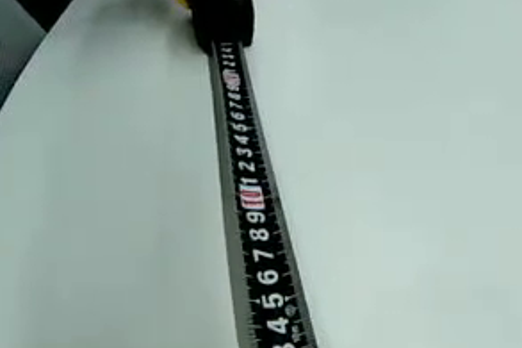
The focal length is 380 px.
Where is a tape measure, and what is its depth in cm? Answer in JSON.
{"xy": [273, 320], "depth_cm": 13.5}
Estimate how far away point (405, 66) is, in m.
0.23
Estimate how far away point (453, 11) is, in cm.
29.2
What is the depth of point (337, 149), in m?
0.19
